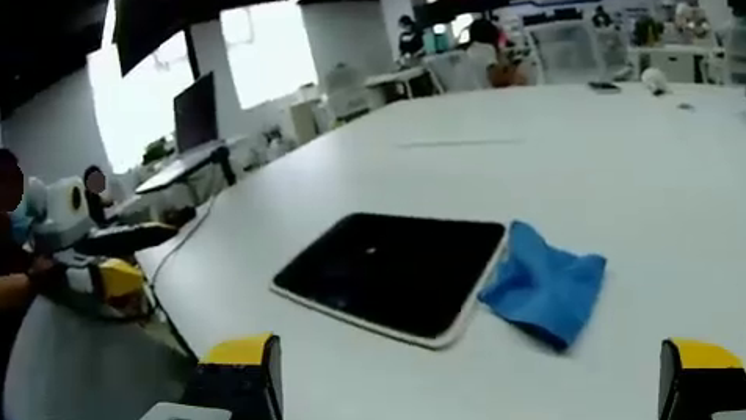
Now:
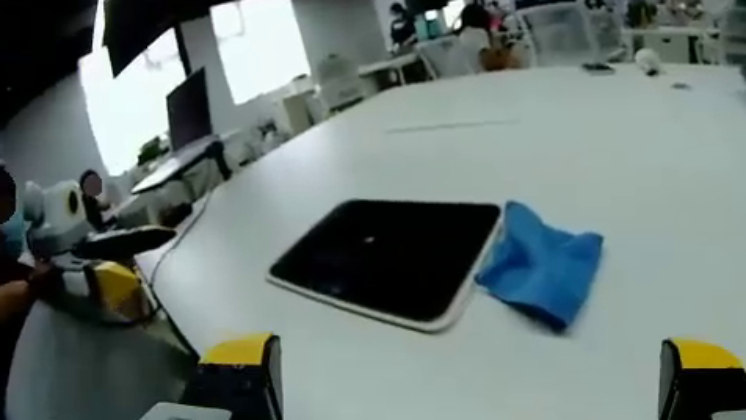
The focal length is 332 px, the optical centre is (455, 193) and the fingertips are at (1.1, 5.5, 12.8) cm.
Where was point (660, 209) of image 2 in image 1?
[663, 230]
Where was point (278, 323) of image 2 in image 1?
[279, 330]
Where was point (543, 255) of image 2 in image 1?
[547, 276]
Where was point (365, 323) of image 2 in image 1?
[369, 337]
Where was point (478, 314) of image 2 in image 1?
[481, 331]
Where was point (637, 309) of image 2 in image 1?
[638, 330]
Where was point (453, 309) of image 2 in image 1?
[456, 326]
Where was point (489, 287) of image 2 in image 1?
[492, 305]
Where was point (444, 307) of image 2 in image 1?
[447, 324]
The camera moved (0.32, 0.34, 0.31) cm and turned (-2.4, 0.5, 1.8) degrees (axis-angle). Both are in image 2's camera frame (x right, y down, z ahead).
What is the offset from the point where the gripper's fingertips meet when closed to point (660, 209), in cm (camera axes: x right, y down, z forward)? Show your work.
Same point in image 1: (663, 230)
Lens distortion: too large to triangulate
Depth ≈ 27.7 cm
Right of the camera ≈ 19.8 cm
Down from the camera ≈ 1.5 cm
Offset = (right, down, depth) - fingertips = (19.8, 1.5, 27.7) - (1.1, 5.5, 12.8) = (18.7, -4.0, 14.9) cm
Between the fingers? no
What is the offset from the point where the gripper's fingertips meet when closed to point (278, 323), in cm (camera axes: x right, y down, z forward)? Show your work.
Same point in image 1: (279, 330)
Lens distortion: too large to triangulate
Depth ≈ 25.4 cm
Right of the camera ≈ -16.2 cm
Down from the camera ≈ 11.8 cm
Offset = (right, down, depth) - fingertips = (-16.2, 11.8, 25.4) - (1.1, 5.5, 12.8) = (-17.3, 6.3, 12.6) cm
Between the fingers? no
